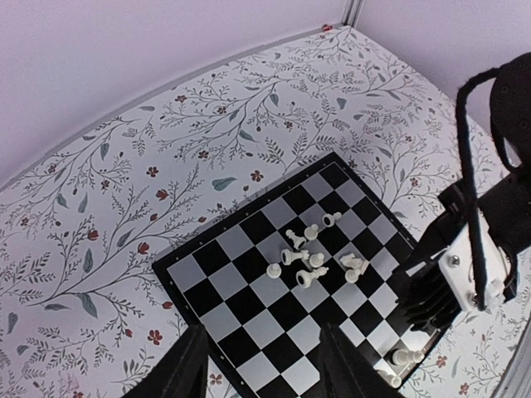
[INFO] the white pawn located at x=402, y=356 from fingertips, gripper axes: 0.151 m right / 0.179 m down / 0.086 m forward
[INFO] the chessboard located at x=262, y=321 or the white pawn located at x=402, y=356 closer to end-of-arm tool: the chessboard
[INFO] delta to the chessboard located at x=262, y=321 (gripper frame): 0.001 m left / 0.147 m down / 0.127 m forward
